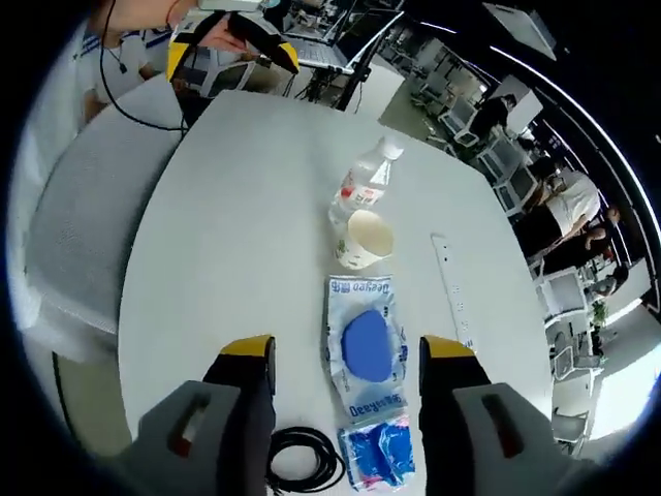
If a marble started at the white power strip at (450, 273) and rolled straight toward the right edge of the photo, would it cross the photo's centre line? No.
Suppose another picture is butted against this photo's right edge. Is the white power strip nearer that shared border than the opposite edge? Yes.
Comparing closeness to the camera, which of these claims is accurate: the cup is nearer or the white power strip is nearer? The cup is nearer.
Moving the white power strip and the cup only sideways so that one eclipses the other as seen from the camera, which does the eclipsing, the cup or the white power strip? The cup.
